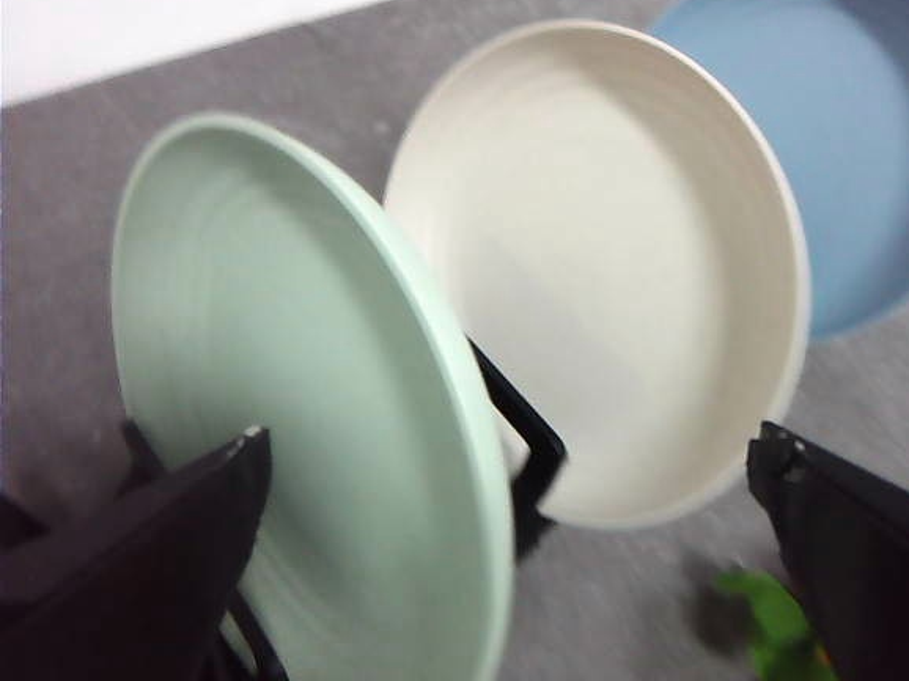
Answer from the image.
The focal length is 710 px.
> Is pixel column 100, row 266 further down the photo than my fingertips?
No.
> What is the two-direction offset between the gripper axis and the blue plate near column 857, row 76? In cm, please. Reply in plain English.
The sideways and vertical offset from the gripper's axis to the blue plate near column 857, row 76 is 18.1 cm right and 5.2 cm up.
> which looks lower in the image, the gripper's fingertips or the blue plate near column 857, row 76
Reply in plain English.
In the image, the gripper's fingertips appear lower than the blue plate near column 857, row 76.
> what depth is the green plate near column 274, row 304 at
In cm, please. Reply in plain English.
Seen from the camera, the green plate near column 274, row 304 lies at a depth of 23.3 cm.
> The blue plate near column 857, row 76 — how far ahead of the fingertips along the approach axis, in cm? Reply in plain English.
The forward offset of the blue plate near column 857, row 76 from the gripper's fingertips along the gripper's pointing direction is 28.3 cm.
